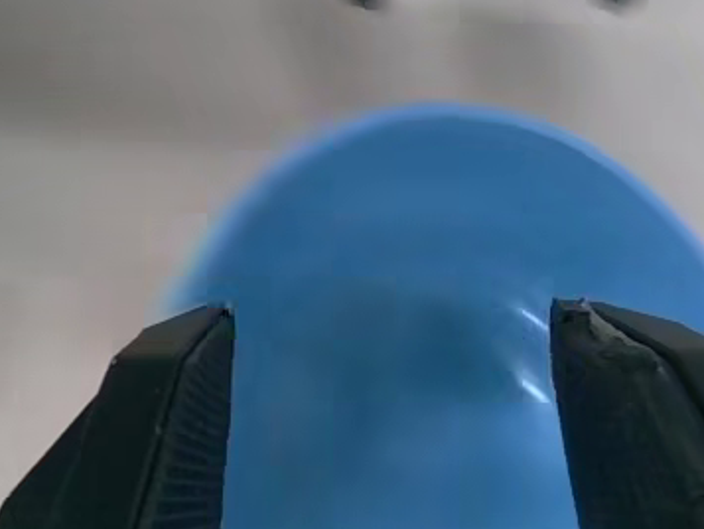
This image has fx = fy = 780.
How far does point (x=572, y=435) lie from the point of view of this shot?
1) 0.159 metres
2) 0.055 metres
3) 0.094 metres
3) 0.094 metres
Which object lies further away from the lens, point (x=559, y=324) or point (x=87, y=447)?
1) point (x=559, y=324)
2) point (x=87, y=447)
1) point (x=559, y=324)
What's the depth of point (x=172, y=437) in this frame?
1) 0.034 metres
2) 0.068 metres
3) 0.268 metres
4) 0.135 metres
2) 0.068 metres
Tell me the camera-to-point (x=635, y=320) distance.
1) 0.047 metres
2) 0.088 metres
2) 0.088 metres
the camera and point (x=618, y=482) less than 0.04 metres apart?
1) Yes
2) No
2) No
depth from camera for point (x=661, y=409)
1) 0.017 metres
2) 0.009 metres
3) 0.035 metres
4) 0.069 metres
4) 0.069 metres
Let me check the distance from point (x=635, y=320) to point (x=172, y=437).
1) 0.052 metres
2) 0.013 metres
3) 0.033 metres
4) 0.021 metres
1) 0.052 metres
